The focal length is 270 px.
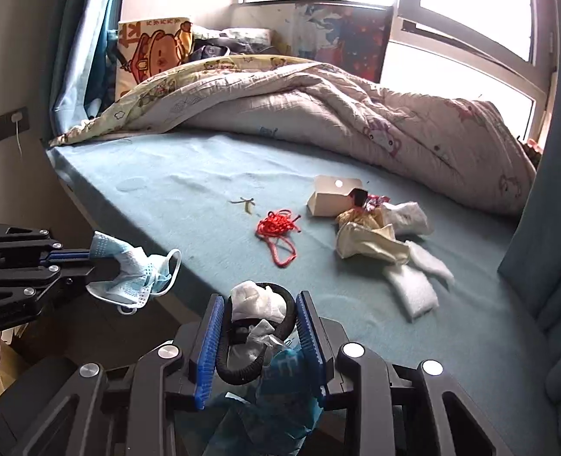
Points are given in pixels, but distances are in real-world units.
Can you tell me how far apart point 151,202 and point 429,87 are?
939 mm

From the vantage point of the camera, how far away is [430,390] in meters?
0.057

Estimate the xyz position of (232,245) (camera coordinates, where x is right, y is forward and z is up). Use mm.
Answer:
(-54, 301, -20)

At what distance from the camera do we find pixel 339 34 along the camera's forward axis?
2.624ft

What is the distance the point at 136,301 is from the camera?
16.0 centimetres

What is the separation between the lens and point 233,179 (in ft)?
1.459

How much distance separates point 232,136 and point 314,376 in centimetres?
65.7

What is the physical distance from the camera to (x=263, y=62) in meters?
0.684

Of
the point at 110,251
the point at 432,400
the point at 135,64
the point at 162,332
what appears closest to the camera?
the point at 432,400

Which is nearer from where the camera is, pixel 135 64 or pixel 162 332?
pixel 135 64

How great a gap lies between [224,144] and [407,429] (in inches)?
24.45

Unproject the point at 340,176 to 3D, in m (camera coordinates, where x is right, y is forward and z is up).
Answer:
(0.125, 0.538, 0.107)

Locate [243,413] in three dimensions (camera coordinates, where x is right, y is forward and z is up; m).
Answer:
(-0.014, 0.091, -0.078)

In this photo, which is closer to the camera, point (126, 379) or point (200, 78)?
point (126, 379)

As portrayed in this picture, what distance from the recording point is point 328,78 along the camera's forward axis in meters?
0.681

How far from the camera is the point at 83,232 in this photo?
93.7 cm

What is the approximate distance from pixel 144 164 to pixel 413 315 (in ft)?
1.668

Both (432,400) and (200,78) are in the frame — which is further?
(200,78)

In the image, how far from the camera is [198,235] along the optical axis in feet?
1.005

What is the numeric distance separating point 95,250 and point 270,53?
96.6cm

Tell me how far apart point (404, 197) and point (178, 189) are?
433mm

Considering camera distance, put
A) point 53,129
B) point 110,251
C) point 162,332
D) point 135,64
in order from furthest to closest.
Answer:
1. point 162,332
2. point 135,64
3. point 53,129
4. point 110,251

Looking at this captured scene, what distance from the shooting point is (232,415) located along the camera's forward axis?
9.6 centimetres
